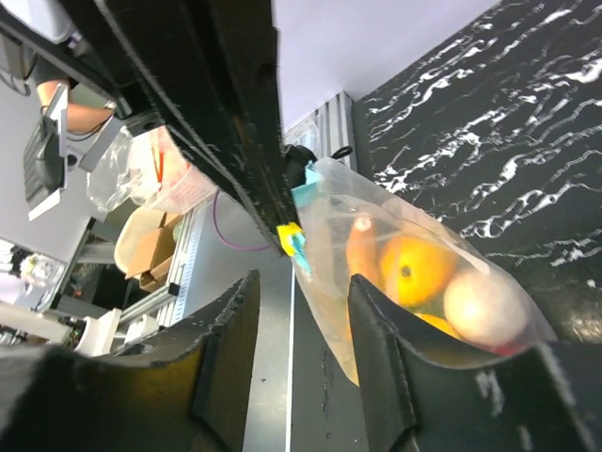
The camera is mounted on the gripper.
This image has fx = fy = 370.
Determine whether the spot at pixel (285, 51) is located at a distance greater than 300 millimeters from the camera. yes
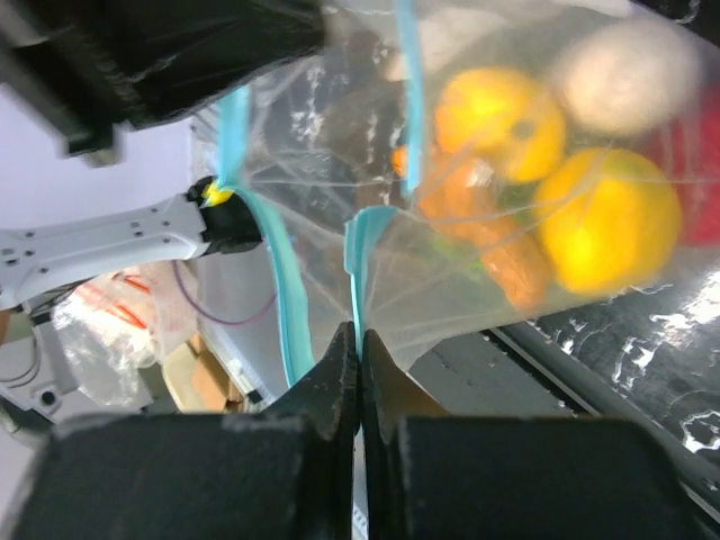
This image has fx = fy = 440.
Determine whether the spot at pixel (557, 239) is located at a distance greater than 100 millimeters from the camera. yes
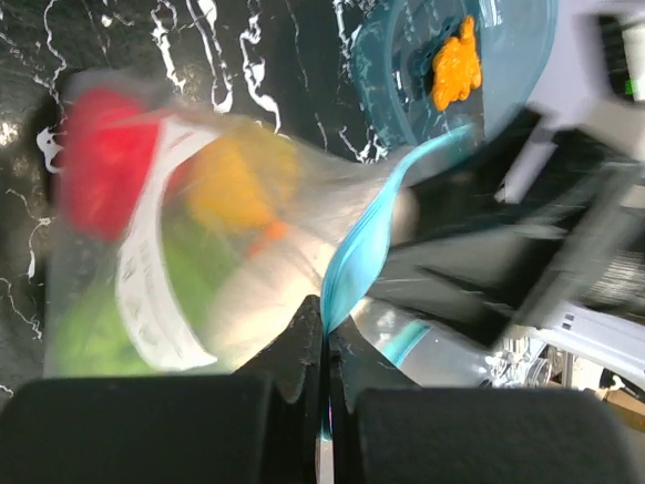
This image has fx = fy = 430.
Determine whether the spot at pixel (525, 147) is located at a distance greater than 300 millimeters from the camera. no
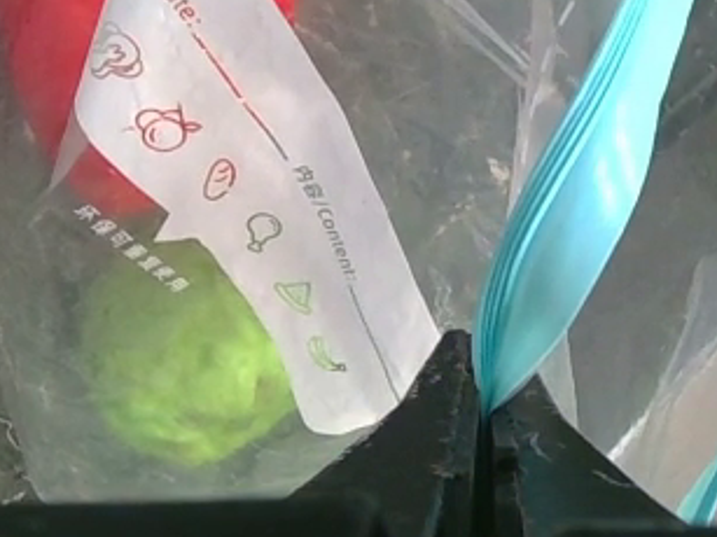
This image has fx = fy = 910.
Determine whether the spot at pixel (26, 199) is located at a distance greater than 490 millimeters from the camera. no
